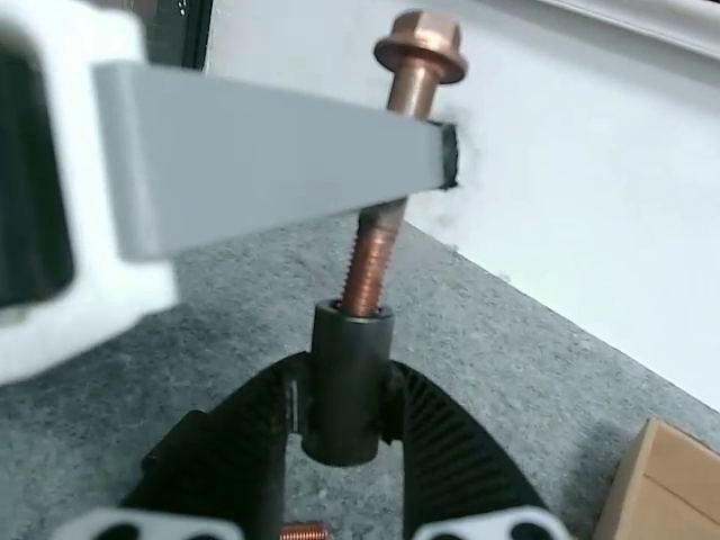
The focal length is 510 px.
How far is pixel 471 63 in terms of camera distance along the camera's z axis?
0.483 meters

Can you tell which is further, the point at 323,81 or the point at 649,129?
the point at 323,81

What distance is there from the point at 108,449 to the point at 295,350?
125 millimetres

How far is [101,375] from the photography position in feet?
0.903

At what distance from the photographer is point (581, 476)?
315 millimetres

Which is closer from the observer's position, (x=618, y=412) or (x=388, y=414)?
(x=388, y=414)

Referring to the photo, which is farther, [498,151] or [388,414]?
[498,151]

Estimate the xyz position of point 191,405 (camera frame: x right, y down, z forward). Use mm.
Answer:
(-98, 73, 275)

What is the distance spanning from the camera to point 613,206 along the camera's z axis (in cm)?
43.6

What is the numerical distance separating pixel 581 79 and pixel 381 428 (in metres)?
0.402

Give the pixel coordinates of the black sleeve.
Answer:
(348, 338)

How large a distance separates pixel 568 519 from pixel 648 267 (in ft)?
0.787

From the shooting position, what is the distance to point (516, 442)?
12.73 inches

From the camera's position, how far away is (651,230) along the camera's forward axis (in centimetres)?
42.3

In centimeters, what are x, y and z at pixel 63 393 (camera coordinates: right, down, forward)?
(-15.8, 6.2, 25.9)

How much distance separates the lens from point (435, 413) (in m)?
0.107

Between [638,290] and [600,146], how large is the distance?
0.129m

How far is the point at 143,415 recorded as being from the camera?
261 millimetres
